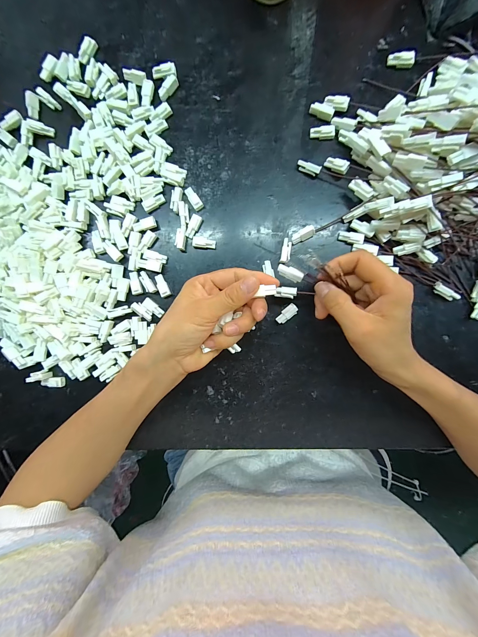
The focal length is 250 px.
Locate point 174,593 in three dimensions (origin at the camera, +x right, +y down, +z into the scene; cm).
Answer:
(-4.5, 19.0, 17.4)

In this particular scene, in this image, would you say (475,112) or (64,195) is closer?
(475,112)

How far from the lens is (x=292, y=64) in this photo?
0.274 meters

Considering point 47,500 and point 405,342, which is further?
point 47,500

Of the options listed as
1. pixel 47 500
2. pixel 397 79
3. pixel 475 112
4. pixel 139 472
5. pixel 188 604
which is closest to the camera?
pixel 188 604

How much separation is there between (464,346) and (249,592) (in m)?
0.300

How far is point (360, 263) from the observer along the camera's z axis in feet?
0.702

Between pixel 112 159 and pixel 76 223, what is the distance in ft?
0.267

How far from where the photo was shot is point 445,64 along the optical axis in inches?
10.25

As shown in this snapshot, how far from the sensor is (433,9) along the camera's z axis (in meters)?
0.263

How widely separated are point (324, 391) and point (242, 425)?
3.92 inches

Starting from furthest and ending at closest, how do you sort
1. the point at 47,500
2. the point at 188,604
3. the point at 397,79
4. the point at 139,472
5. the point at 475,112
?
the point at 139,472 → the point at 397,79 → the point at 47,500 → the point at 475,112 → the point at 188,604

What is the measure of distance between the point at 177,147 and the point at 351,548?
408 millimetres

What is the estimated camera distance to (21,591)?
0.583ft

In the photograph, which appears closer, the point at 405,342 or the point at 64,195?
the point at 405,342

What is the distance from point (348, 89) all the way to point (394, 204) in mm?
145

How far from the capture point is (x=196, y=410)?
0.943 ft

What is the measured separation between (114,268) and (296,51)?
1.012 feet

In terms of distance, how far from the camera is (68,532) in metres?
0.219

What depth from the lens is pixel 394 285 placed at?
0.203 m

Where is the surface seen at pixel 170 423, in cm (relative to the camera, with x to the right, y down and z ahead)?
(-7.8, 11.9, 28.8)

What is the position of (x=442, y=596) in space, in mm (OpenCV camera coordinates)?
(139, 190, 173)

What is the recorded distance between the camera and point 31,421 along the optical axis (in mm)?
297
